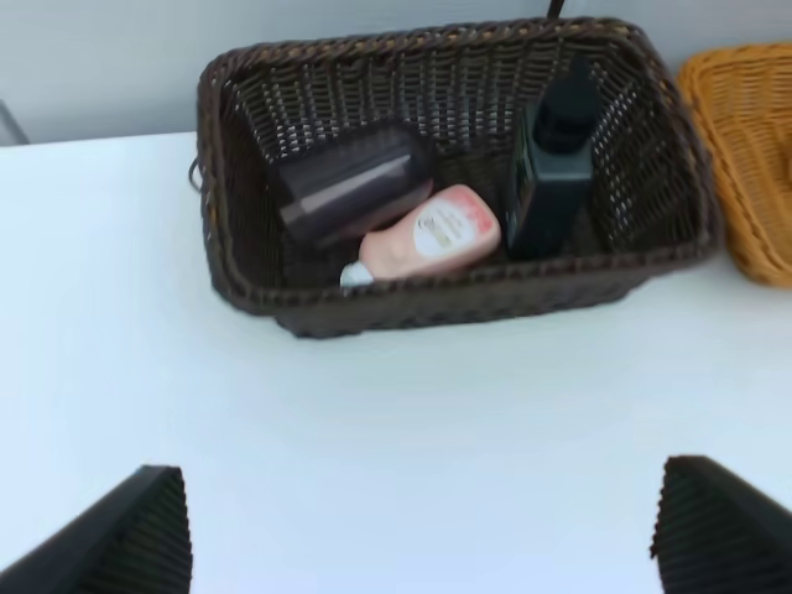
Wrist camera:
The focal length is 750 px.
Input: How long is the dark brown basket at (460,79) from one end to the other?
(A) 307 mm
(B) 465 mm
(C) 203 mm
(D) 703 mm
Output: (A)
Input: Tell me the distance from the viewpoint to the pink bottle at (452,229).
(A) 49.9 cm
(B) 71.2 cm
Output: (A)
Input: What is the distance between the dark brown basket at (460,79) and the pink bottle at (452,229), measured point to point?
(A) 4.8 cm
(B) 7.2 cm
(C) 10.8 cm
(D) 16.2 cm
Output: (C)
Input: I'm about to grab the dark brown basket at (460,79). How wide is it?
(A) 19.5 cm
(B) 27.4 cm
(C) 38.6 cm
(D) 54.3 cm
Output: (A)
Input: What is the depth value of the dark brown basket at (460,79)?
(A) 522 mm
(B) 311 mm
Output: (A)
